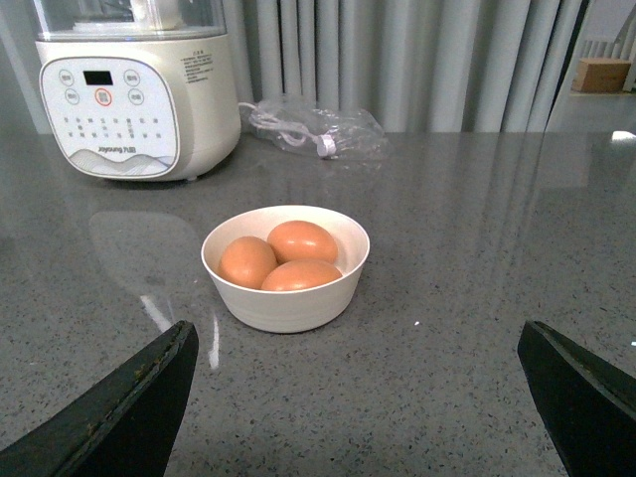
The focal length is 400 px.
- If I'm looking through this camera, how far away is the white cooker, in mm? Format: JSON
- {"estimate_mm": 408}
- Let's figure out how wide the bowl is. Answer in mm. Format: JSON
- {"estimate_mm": 105}
